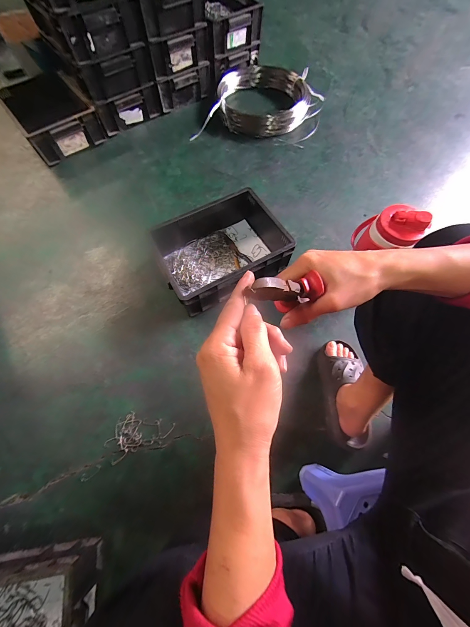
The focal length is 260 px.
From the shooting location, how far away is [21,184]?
0.913m

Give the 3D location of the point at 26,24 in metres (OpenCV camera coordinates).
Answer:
(-0.921, -1.278, 1.138)

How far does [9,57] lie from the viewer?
42.19 inches

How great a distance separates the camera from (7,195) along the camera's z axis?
899 mm

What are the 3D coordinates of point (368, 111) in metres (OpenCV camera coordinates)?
(0.581, -0.878, 1.121)

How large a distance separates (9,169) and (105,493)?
1.151 meters

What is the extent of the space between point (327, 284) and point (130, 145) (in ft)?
3.844

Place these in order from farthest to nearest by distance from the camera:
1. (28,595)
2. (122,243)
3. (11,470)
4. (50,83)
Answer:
(50,83) → (122,243) → (11,470) → (28,595)

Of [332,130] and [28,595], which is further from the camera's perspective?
[332,130]

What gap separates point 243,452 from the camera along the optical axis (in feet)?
0.535

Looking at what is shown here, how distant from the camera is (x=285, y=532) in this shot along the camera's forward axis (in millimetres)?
404

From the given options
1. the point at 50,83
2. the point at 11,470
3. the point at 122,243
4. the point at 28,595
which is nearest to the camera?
the point at 28,595

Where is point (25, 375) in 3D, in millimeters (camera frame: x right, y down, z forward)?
(-531, 157, 652)

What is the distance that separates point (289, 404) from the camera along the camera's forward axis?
625mm

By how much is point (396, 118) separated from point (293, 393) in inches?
49.61

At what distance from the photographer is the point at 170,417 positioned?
1.990ft

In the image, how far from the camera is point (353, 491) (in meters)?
0.429

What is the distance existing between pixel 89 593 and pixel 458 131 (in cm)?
180.2

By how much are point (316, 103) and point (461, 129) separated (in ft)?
2.001

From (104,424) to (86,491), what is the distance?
13.0 centimetres

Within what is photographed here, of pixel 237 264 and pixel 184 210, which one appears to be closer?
pixel 237 264

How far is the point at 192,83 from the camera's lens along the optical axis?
3.463ft

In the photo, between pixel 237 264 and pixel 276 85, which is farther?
pixel 276 85
